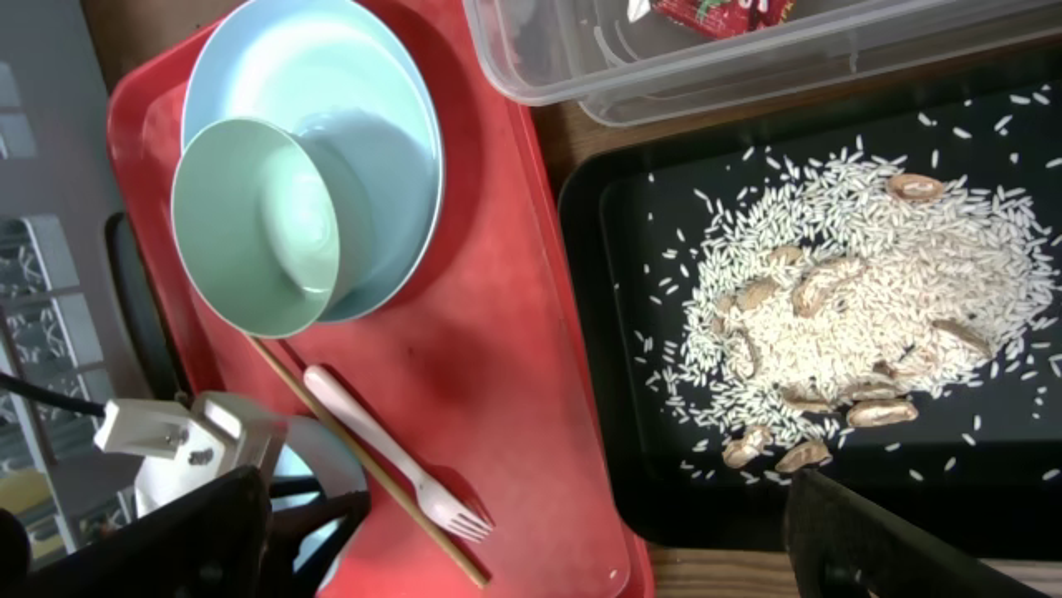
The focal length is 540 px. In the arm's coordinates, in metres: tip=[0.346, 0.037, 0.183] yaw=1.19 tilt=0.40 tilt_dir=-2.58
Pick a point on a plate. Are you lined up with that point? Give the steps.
Plate: at (304, 65)
Spot straight below the gripper: (649, 296)
Gap right in the image ≈ -0.197 m
Gap up in the image ≈ 0.121 m
Image right, in the arm's axes = (cos(yaw), sin(yaw)) = (cos(1.19), sin(1.19)) = (0.372, 0.928)
Image up, in the arm's axes = (-sin(yaw), cos(yaw)) = (-0.928, 0.372)
Move = gap right · image right + gap up · image up = -0.197 · (0.372, 0.928) + 0.121 · (-0.928, 0.372) = (-0.186, -0.138) m
New position = tip + move = (0.346, 0.037) + (-0.186, -0.138) = (0.160, -0.101) m
Distance to move = √((-0.186)² + (-0.138)²) = 0.232 m
Lined up (within 0.02 m)? 0.232 ≥ 0.02, so no
